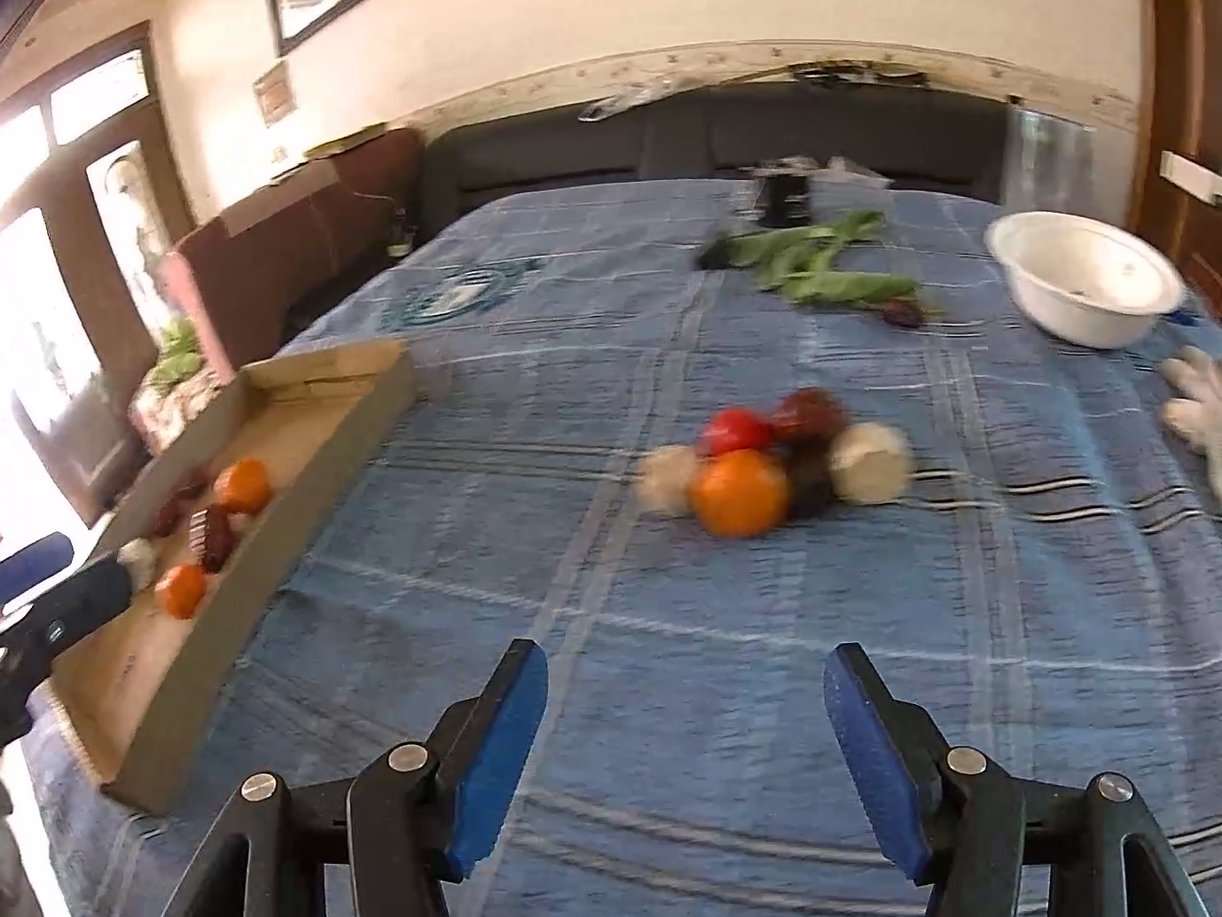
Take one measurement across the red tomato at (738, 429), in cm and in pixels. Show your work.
True size ~ 2.8 cm
Endpoints: (701, 435), (769, 425)
Size in the image = sqrt((769 - 701)**2 + (435 - 425)**2) = 69 px
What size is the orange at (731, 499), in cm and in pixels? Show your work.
True size ~ 3.6 cm
Endpoints: (698, 516), (784, 473)
Size in the image = sqrt((784 - 698)**2 + (516 - 473)**2) = 96 px
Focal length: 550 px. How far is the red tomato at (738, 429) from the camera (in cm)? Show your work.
Depth = focal length * true size / size in the image = 550 * 2.8 / 69 = 22.3 cm
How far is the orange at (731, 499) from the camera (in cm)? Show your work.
Depth = focal length * true size / size in the image = 550 * 3.6 / 96 = 20.6 cm
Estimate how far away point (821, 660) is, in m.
0.172
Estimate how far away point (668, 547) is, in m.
0.213
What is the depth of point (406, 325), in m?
0.407
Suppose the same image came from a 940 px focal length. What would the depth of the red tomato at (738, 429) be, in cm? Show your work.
Depth = focal length * true size / size in the image = 940 * 2.8 / 69 = 38.1 cm
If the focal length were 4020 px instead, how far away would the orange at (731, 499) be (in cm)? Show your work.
Depth = focal length * true size / size in the image = 4020 * 3.6 / 96 = 150.8 cm
